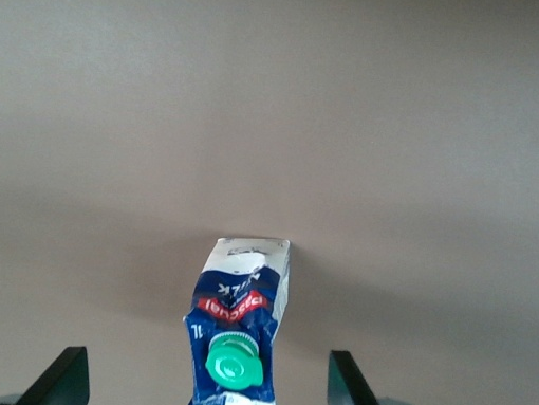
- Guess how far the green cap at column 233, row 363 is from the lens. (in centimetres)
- Roughly 24.0cm
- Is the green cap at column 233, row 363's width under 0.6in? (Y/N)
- N
